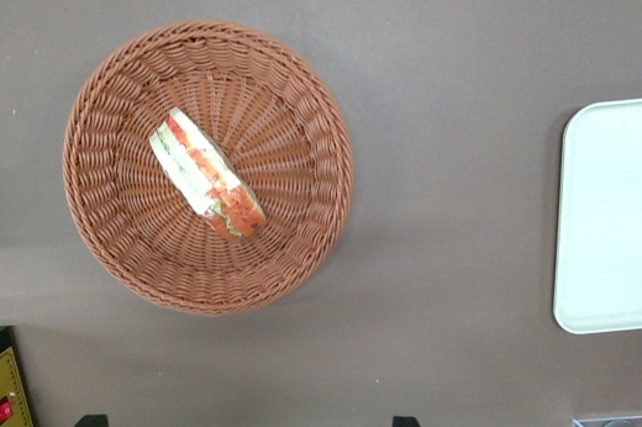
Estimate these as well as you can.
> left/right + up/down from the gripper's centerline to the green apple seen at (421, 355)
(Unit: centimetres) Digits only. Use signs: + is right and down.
Not in the image.
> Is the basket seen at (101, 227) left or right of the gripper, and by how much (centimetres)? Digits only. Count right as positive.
-18.7
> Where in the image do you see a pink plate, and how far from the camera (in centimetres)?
Pink plate not visible.
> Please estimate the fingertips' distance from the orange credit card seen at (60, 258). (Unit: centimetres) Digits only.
No orange credit card in view.
